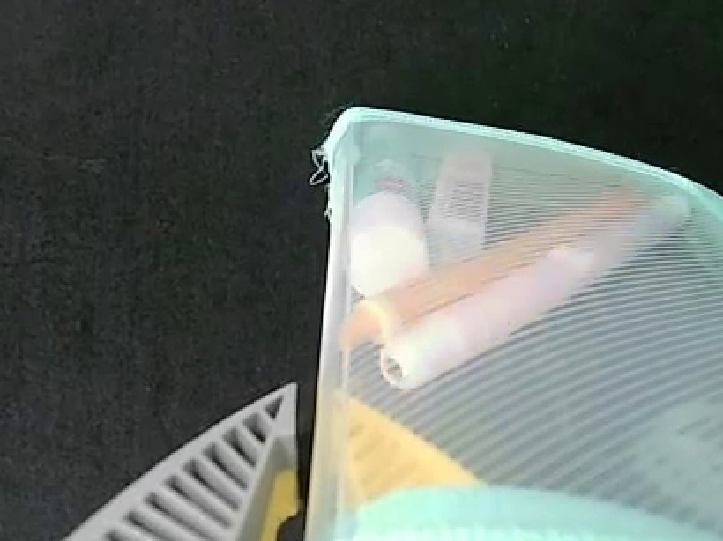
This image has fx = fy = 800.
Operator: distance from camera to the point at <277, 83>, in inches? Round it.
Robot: approximately 9 in
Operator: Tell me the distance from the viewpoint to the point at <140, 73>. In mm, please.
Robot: approximately 223 mm
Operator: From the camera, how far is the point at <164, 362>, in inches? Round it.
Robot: approximately 10 in
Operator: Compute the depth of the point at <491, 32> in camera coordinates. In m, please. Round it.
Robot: approximately 0.22 m
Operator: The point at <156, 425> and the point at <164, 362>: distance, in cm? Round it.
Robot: approximately 2 cm
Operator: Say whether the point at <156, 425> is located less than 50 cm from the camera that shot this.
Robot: yes
